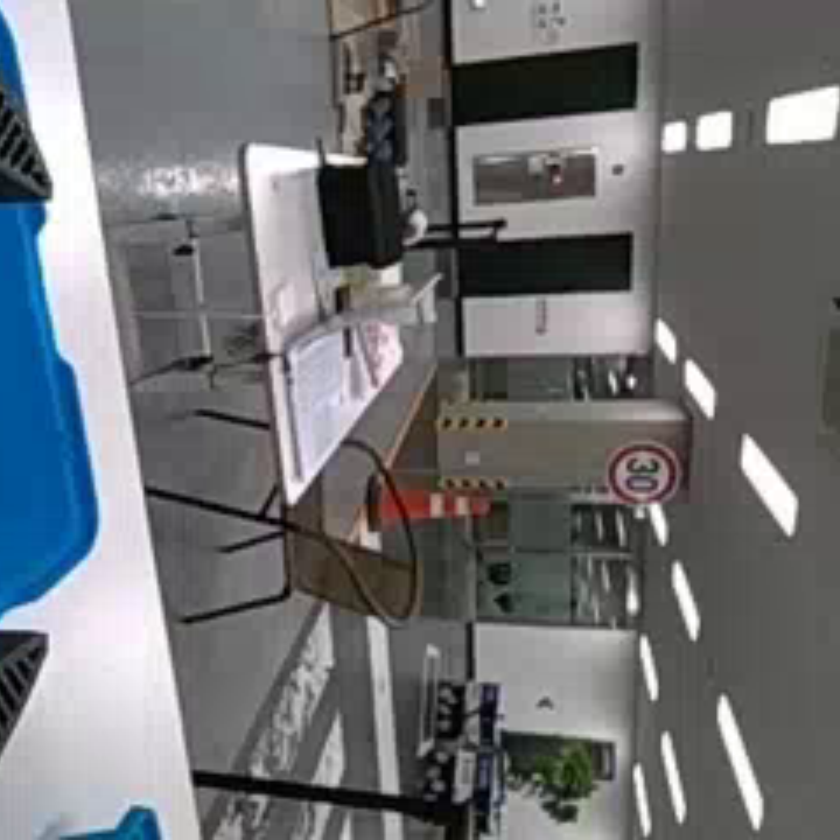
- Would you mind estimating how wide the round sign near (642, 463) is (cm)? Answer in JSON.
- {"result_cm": 44}
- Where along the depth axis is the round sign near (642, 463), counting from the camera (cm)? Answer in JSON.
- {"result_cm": 485}
